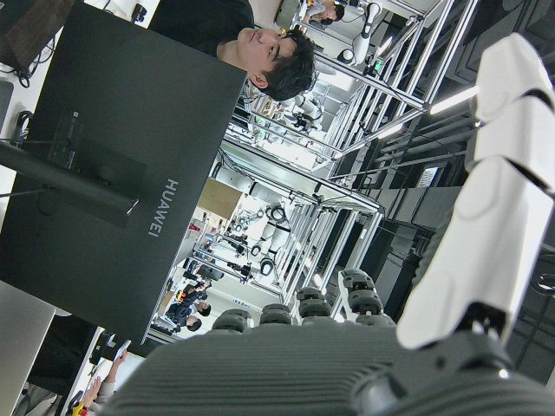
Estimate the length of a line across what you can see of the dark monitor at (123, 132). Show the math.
True size: about 52.4 cm
Endpoints: (57, 305), (161, 35)
Size in the image = sqrt((161 - 57)^2 + (305 - 35)^2) = 289 px
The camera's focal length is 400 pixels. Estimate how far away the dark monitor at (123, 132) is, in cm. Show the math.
Distance = focal length * true size / size in the image = 400 * 52.4 / 289 = 72.5 cm
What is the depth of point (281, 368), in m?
0.092
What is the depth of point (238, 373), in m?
0.091
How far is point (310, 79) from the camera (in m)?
1.245
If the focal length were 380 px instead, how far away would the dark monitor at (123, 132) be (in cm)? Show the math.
Distance = focal length * true size / size in the image = 380 * 52.4 / 289 = 68.9 cm
